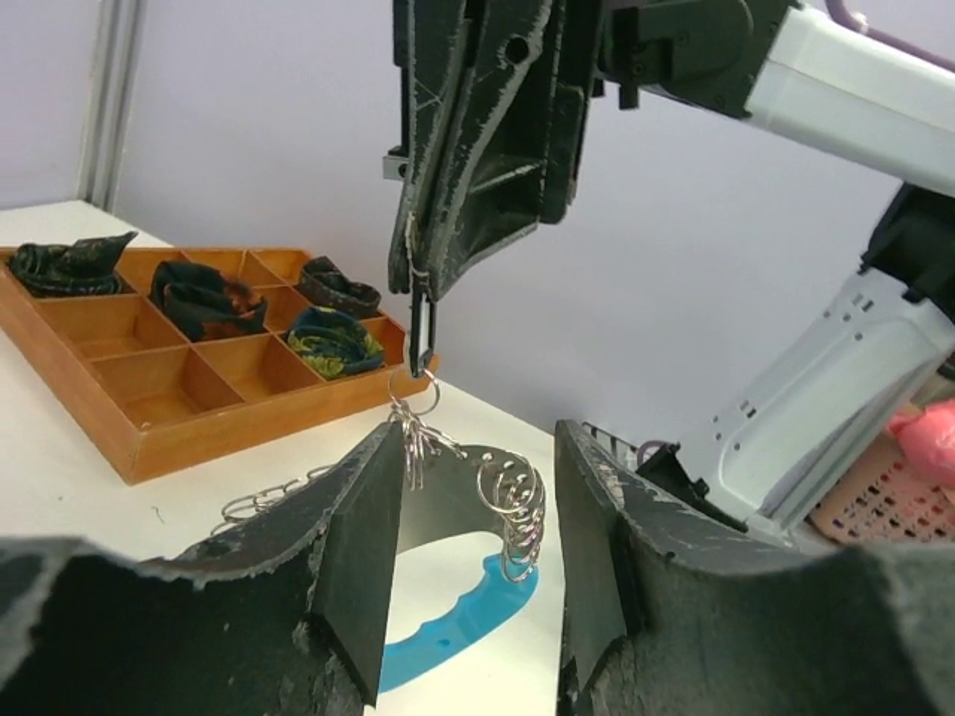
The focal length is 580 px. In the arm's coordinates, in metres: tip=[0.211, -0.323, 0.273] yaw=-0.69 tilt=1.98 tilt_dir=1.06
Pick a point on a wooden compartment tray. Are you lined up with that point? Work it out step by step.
Wooden compartment tray: pixel (167, 403)
Going straight down, the gripper lands: below the image
Offset right in the image ~ -0.182 m
Offset up in the image ~ 0.299 m
Image right, in the arm's axes = (cos(yaw), sin(yaw)) = (cos(-0.69), sin(-0.69)) = (0.771, -0.637)
Image up, in the arm's axes = (-sin(yaw), cos(yaw)) = (0.637, 0.771)
Move = offset right * image right + offset up * image up = -0.182 * (0.771, -0.637) + 0.299 * (0.637, 0.771) = (0.050, 0.346) m
Goal = tip + move = (0.211, -0.323) + (0.050, 0.346) = (0.261, 0.023) m
Distance to move = sqrt(0.050**2 + 0.346**2) = 0.350 m
Lined up (within 0.02 m)? 0.350 >= 0.02, so no
